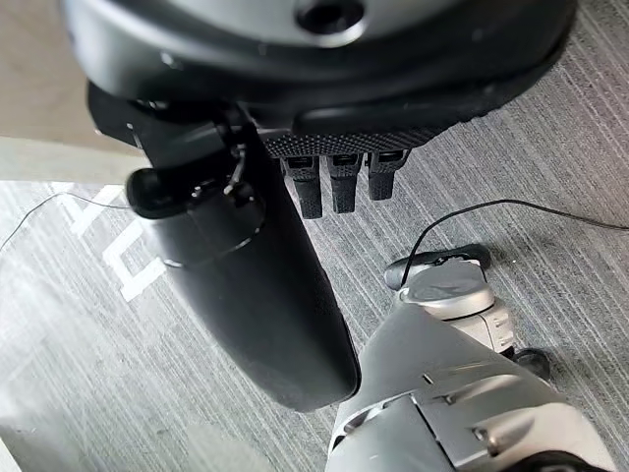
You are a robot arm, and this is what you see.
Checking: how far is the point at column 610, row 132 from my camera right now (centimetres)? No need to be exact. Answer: I'd say 49 cm.
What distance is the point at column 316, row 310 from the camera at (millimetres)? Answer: 91 mm or so.
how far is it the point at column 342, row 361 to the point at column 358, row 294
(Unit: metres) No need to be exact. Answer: Close to 0.59 m.
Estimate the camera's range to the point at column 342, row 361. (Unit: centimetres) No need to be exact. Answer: I'd say 10 cm.
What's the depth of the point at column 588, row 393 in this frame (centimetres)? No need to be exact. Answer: It's about 55 cm away.
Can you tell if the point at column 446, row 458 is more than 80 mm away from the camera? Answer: Yes.
